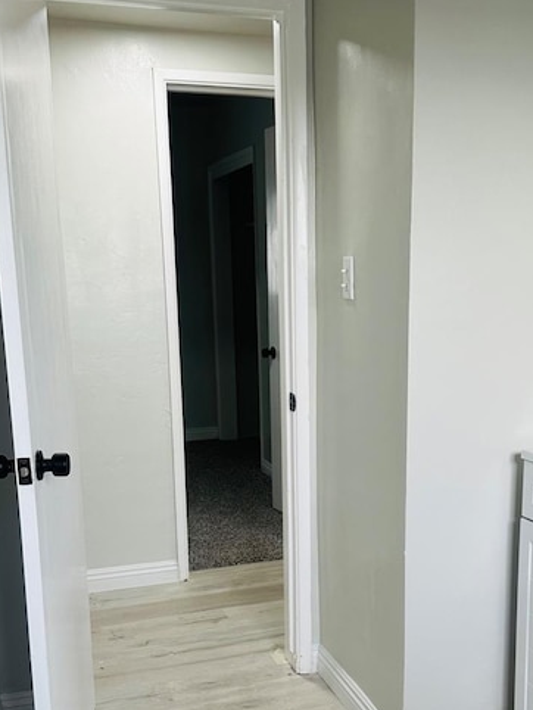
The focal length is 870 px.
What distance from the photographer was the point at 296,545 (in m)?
2.88

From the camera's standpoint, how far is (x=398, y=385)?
7.34 feet

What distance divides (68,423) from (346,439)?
81 cm

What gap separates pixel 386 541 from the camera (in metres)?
2.34

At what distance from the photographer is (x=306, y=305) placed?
2792 mm

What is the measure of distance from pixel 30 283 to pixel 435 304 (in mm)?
962

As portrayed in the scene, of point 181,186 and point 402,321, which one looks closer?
point 402,321

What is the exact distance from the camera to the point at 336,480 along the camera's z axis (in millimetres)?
2691

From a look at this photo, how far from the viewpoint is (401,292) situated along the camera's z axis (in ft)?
7.23

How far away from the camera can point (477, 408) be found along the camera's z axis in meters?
2.23

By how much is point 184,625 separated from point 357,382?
137 centimetres

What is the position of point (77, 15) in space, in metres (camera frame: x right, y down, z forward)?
(-0.71, -1.27, 3.53)

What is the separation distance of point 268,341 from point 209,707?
293 centimetres

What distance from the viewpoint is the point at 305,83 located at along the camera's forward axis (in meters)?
2.77

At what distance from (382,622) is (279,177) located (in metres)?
1.41

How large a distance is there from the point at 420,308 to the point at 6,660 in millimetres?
1660

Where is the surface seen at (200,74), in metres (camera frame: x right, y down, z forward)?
(-0.26, -1.13, 3.73)

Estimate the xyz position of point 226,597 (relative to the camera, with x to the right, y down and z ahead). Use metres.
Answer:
(-0.17, 1.01, 3.56)

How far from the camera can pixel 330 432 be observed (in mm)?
2736

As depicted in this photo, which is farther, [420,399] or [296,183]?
[296,183]

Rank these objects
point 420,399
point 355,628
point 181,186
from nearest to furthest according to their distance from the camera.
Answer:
point 420,399, point 355,628, point 181,186

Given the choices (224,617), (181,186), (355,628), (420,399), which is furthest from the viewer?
(181,186)
